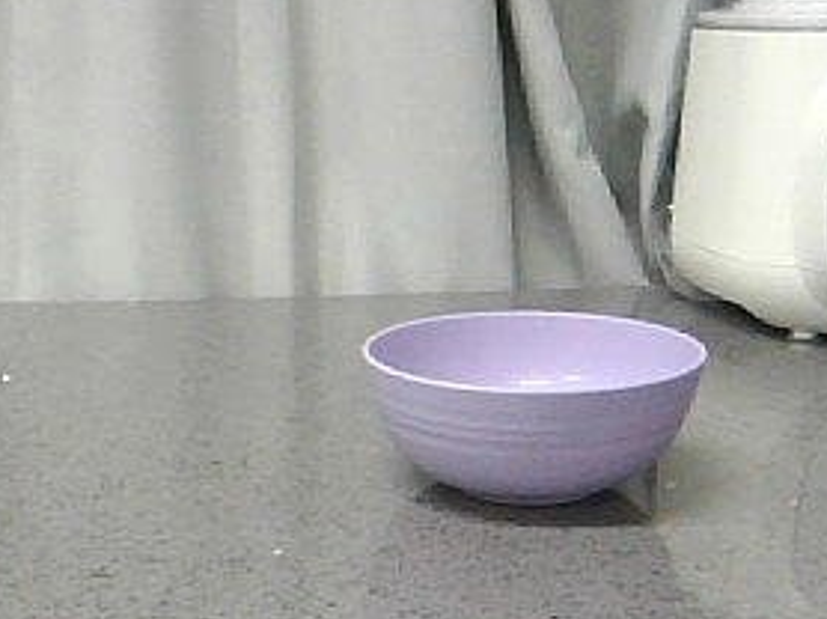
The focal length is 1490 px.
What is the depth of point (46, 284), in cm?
101.8
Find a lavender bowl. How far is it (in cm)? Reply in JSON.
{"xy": [531, 409], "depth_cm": 54.0}
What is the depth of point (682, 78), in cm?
96.7
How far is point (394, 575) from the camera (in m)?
0.534
